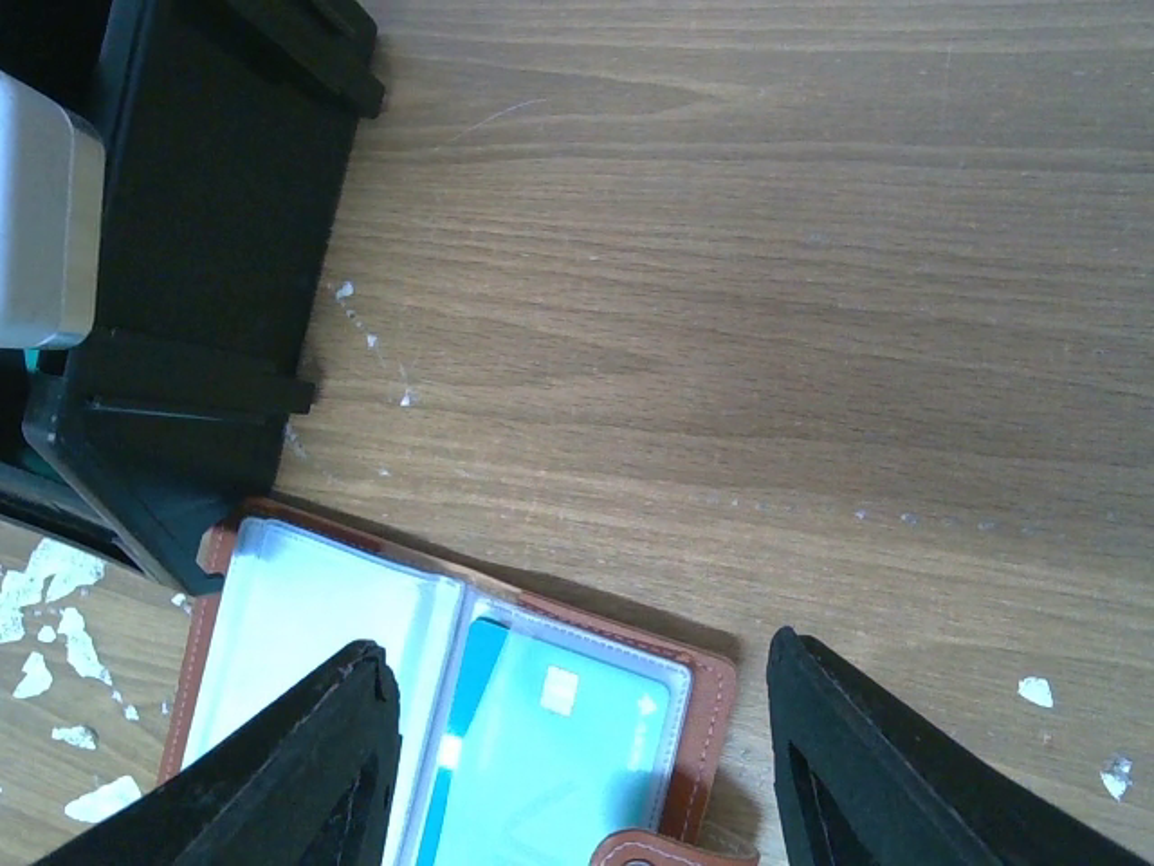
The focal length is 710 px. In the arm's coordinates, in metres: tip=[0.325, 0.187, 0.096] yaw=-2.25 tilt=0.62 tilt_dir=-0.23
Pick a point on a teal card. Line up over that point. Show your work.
Teal card: at (550, 740)
Where the gripper would land: (684, 598)
Offset right in the image ≈ -0.033 m
Offset up in the image ≈ -0.034 m
Image right, in the arm's axes = (cos(yaw), sin(yaw)) = (cos(-2.25), sin(-2.25)) = (-0.628, -0.778)
Image up, in the arm's axes = (-sin(yaw), cos(yaw)) = (0.778, -0.628)
Move = offset right × image right + offset up × image up = -0.033 × (-0.628, -0.778) + (-0.034) × (0.778, -0.628) = (-0.006, 0.047) m
Target = tip + move = (0.325, 0.187) + (-0.006, 0.047) = (0.319, 0.234) m
Length of the move = √((-0.006)² + 0.047²) = 0.047 m
Already lined up (within 0.02 m)? 0.047 ≥ 0.02, so no
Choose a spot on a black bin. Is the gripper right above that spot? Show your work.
Black bin: at (219, 233)
Where the gripper would land: (684, 598)
Offset right in the image ≈ -0.102 m
Offset up in the image ≈ 0.088 m
Image right, in the arm's axes = (cos(yaw), sin(yaw)) = (cos(-2.25), sin(-2.25)) = (-0.628, -0.778)
Image up, in the arm's axes = (-sin(yaw), cos(yaw)) = (0.778, -0.628)
Move = offset right × image right + offset up × image up = -0.102 × (-0.628, -0.778) + 0.088 × (0.778, -0.628) = (0.133, 0.024) m
Target = tip + move = (0.325, 0.187) + (0.133, 0.024) = (0.458, 0.211) m
Length of the move = √(0.133² + 0.024²) = 0.135 m
Lined up (within 0.02 m)? 0.135 ≥ 0.02, so no
